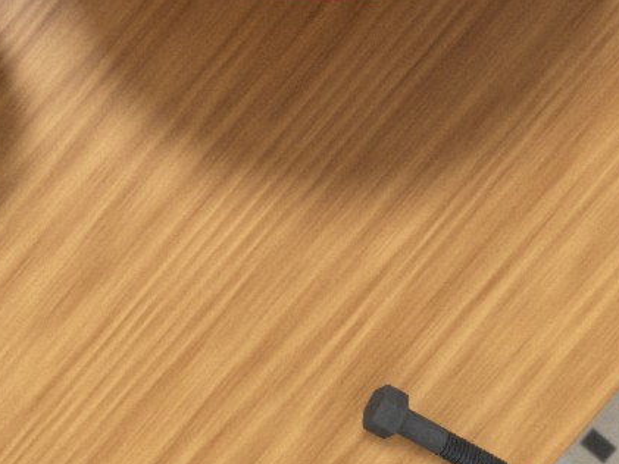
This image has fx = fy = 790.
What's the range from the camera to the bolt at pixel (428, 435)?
21.9 centimeters
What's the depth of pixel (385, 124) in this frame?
22.5 centimeters
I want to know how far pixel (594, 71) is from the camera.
23.3 centimeters
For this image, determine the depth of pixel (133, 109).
21.5 centimeters
